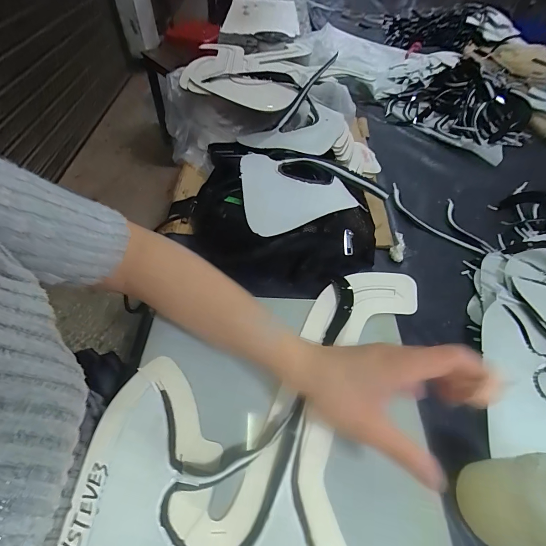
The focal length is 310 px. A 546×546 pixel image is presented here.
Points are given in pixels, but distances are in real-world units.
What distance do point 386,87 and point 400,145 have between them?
9.50 inches

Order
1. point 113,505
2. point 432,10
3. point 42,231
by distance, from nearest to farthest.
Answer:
point 42,231
point 113,505
point 432,10

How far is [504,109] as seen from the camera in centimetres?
74.9

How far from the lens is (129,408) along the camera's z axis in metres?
0.295

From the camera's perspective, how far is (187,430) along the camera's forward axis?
289mm

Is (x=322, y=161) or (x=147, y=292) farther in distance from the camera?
(x=322, y=161)

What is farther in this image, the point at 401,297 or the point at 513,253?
the point at 513,253

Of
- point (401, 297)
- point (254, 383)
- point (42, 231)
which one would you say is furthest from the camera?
point (401, 297)

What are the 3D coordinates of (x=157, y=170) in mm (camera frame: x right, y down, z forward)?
(-620, -554, 1675)

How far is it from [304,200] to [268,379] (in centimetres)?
21.8

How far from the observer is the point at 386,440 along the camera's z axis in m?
0.214

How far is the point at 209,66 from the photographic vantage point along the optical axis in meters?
0.676

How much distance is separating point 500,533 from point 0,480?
341 mm

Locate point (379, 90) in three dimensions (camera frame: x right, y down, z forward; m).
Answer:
(0.275, -0.468, 0.799)

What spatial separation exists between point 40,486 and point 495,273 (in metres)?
0.517

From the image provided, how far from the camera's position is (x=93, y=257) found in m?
0.262

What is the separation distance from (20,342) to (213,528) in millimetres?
202

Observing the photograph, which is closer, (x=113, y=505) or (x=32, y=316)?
(x=32, y=316)

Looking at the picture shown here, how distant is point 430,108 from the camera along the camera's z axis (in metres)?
0.771

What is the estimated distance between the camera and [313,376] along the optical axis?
0.235 meters

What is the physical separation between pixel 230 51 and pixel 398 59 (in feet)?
1.559

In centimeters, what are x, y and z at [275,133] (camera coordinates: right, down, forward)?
(0.5, -24.8, 55.3)

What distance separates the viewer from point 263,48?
82.5 centimetres
